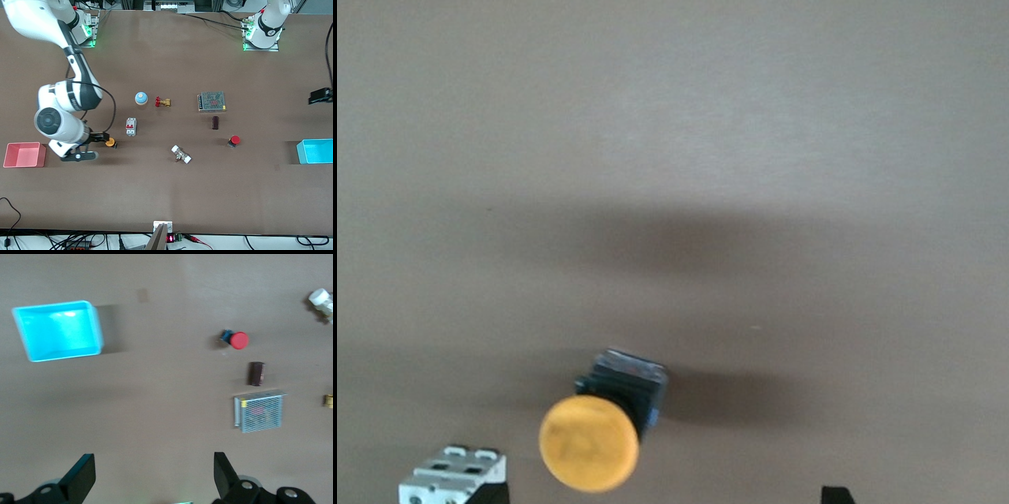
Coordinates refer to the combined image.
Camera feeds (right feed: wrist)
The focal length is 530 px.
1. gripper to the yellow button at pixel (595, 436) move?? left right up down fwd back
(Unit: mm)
To bring the fingertips to the yellow button at pixel (595, 436), the gripper must move 31 mm left, 6 mm up and 40 mm forward.
